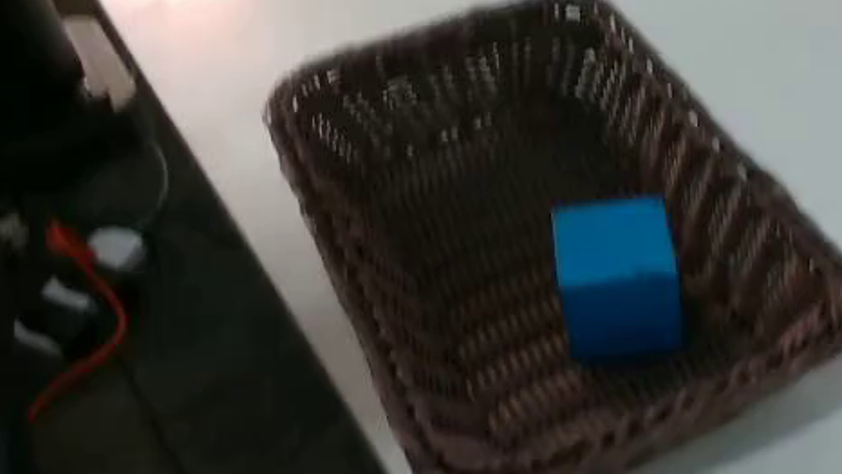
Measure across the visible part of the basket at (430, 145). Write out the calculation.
Real span ≈ 18.8 cm
Opposite edges: (351, 316), (741, 152)
Span in the image = sqrt((741 - 351)^2 + (316 - 152)^2) = 423 px
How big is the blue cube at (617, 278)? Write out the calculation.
Real span ≈ 6.8 cm
Opposite edges: (607, 201), (628, 355)
Span in the image = sqrt((628 - 607)^2 + (355 - 201)^2) = 155 px
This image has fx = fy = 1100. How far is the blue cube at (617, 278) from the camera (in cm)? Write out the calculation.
Distance = focal length * real span / span in the image = 1100 * 6.8 / 155 = 48.3 cm
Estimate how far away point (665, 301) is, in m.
0.461
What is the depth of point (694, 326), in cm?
49.7
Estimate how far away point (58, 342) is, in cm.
157.4
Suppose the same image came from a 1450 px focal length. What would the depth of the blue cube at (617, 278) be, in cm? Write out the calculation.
Distance = focal length * real span / span in the image = 1450 * 6.8 / 155 = 63.6 cm
